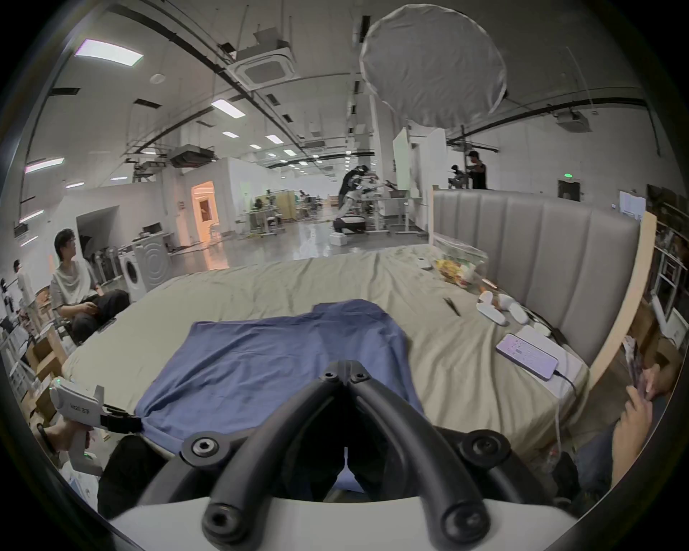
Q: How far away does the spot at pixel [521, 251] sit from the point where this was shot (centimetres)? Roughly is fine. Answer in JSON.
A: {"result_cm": 49}
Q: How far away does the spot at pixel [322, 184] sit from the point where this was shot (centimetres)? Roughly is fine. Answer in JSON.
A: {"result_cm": 678}
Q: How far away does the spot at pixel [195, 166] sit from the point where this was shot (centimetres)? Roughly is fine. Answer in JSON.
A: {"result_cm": 533}
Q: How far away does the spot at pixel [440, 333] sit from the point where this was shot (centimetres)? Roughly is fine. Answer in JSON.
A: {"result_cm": 48}
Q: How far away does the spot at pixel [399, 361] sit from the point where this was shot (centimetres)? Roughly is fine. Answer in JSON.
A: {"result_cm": 41}
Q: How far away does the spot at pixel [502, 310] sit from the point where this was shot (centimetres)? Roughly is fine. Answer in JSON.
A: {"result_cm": 50}
